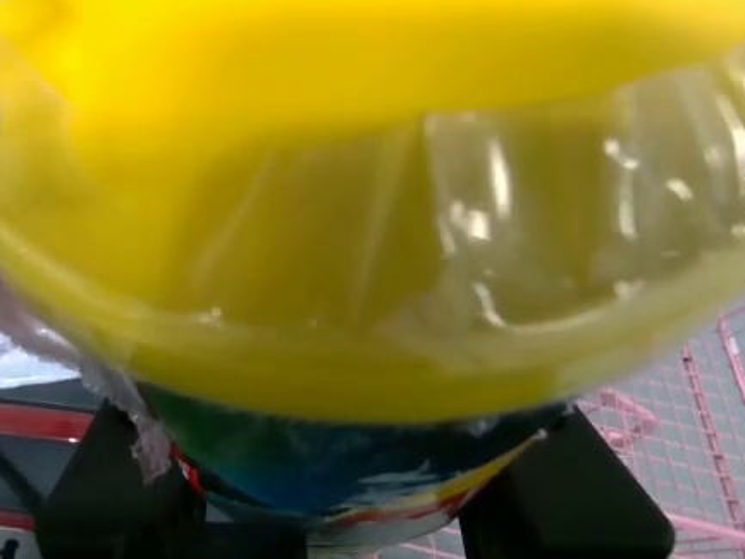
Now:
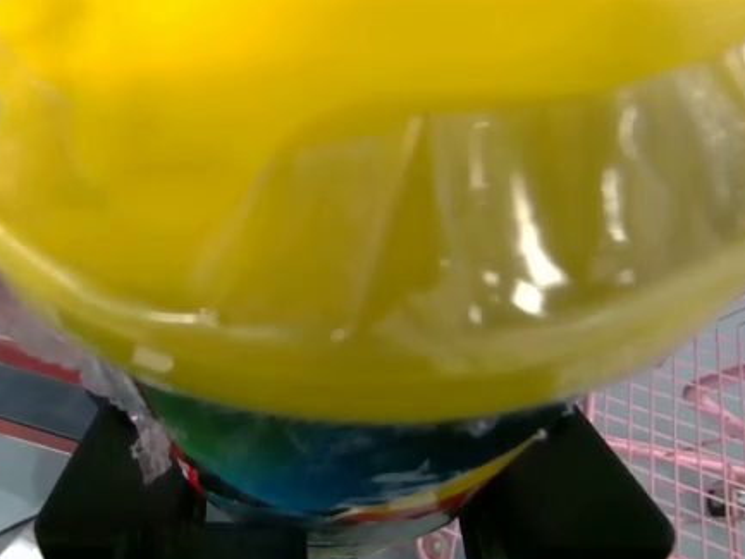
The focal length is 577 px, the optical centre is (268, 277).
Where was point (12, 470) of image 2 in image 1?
out of view
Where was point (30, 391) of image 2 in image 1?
out of view
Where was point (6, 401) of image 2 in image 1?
out of view
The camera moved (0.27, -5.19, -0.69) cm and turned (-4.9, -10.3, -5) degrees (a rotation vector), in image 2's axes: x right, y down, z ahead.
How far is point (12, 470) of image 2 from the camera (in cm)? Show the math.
In image 1: out of view, so can't triangulate
Estimated depth: about 119.4 cm
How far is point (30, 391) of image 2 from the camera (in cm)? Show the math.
In image 1: out of view, so can't triangulate
Estimated depth: about 117.6 cm
